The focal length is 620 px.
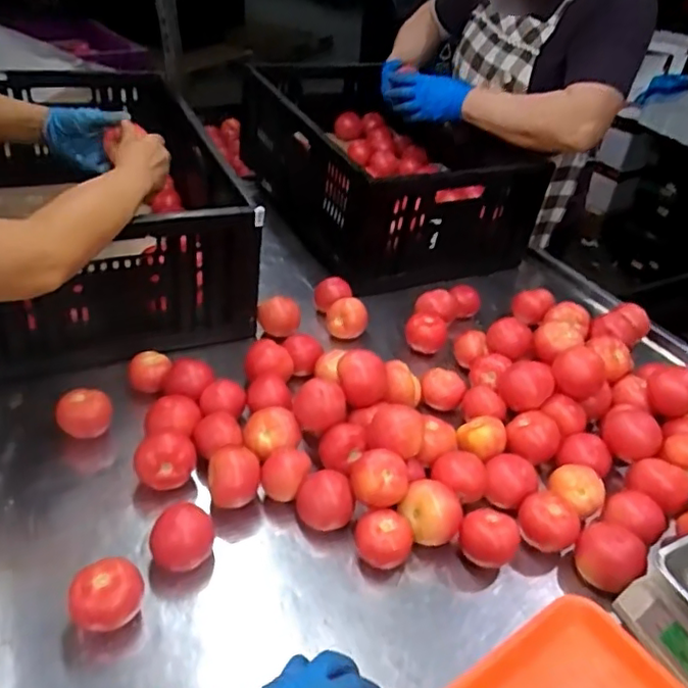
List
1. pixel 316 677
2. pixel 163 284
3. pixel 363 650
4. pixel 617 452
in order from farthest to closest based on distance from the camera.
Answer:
pixel 163 284, pixel 617 452, pixel 363 650, pixel 316 677

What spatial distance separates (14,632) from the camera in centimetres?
57.4

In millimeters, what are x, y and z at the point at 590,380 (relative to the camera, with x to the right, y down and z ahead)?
(321, 47, 805)

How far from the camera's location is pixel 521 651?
48.2cm

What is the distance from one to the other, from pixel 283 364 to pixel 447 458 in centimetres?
25.7

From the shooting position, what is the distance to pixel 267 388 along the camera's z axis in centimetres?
80.4

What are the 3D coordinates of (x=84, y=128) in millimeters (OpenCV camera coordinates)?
(-375, -312, 893)

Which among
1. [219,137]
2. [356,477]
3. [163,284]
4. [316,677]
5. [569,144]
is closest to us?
[316,677]

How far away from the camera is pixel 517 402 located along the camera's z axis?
0.821 meters

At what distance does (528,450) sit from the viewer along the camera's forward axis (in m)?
0.784

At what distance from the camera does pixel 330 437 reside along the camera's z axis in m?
0.739

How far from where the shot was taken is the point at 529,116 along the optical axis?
3.681 feet

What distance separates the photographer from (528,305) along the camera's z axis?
1039 millimetres

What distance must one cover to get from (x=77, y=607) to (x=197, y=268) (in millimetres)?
473

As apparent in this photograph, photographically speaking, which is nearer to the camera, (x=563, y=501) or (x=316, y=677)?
(x=316, y=677)

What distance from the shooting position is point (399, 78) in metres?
1.209

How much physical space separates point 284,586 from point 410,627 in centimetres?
13.3

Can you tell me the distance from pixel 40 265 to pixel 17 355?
0.249 meters

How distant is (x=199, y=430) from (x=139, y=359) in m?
0.160

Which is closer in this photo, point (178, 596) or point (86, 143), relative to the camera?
point (178, 596)

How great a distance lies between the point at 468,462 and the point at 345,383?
0.177 metres

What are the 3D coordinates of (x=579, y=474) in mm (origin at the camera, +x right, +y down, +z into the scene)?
(277, 153, 728)

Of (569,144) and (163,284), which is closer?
(163,284)
